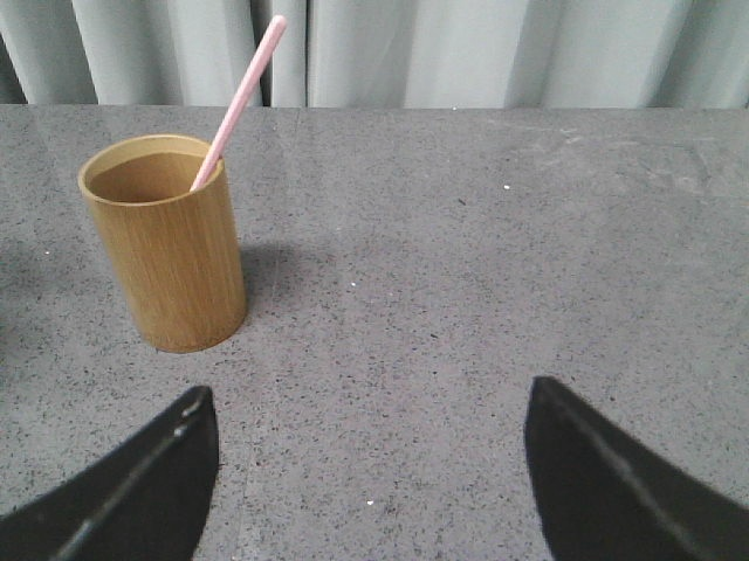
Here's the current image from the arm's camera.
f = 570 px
> Suppose a robot drags the bamboo cylinder at column 167, row 236 a little to the left. Relative to the image, is that toward the centre or away from the centre?
away from the centre
> Starting from the middle of the photo, should the arm slide right or left to avoid the bamboo cylinder at column 167, row 236?
right
